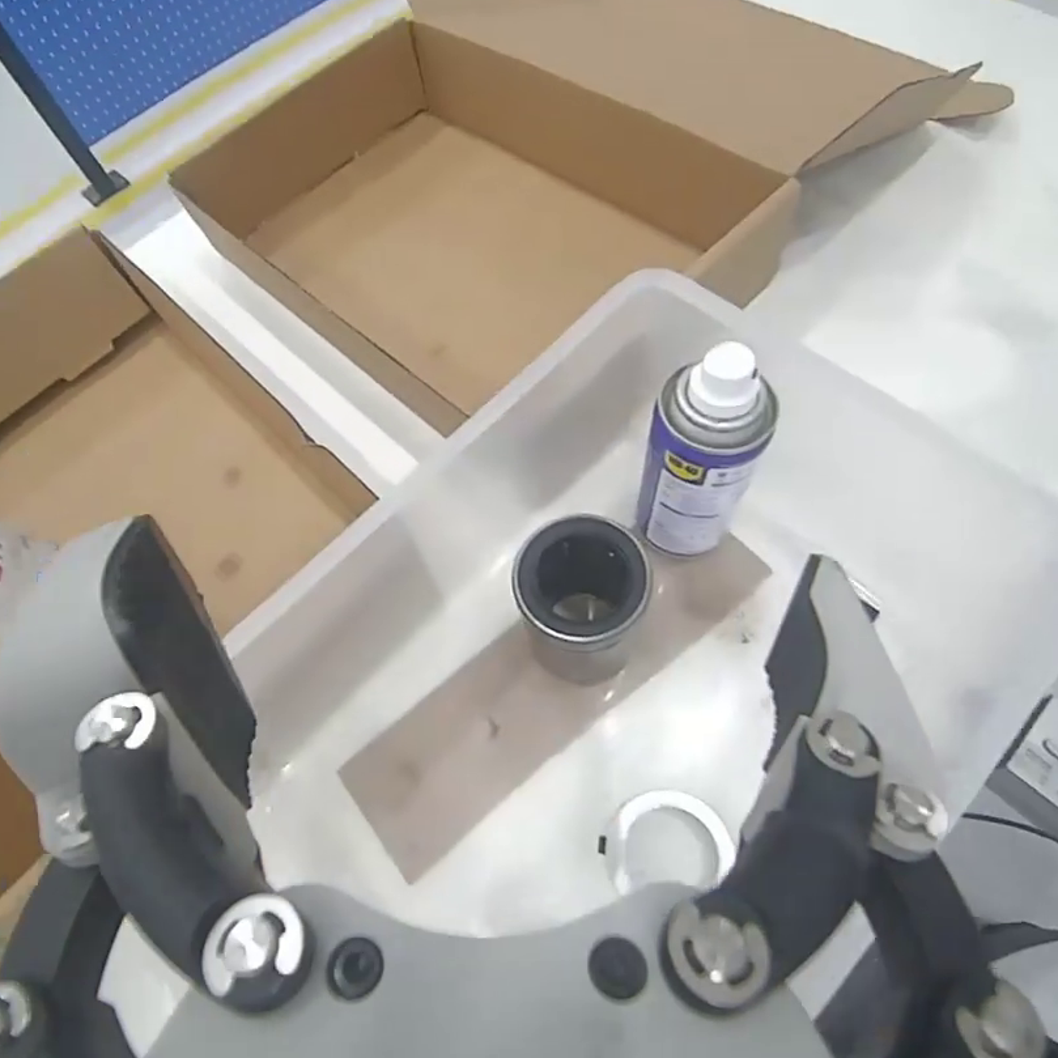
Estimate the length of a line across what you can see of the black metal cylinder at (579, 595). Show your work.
True size ≈ 4.9 cm
Opposite edges: (513, 569), (638, 619)
Size in pixels = √((638 - 513)² + (619 - 569)²) = 135 px
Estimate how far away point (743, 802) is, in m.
0.255
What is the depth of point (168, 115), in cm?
200.7
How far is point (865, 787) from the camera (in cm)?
7.8
